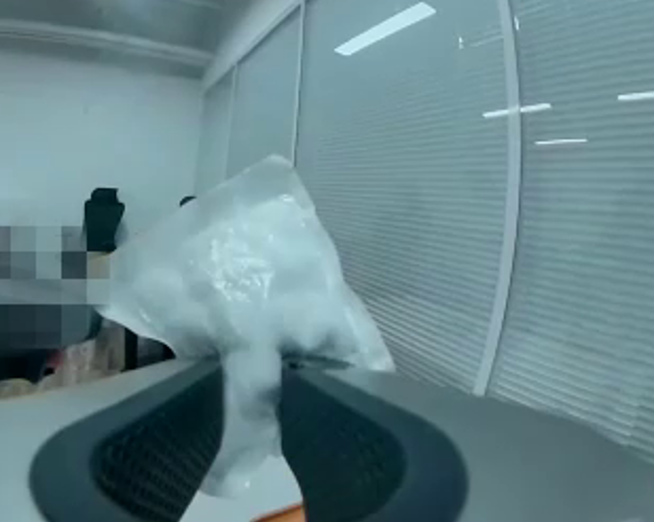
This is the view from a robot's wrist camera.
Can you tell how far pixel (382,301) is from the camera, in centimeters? 116.6
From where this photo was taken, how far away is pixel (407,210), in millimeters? 1062
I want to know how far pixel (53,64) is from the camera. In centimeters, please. 217.0
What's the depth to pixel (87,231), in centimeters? 277.6
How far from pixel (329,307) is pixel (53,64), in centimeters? 405.5
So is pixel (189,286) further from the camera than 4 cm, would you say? Yes
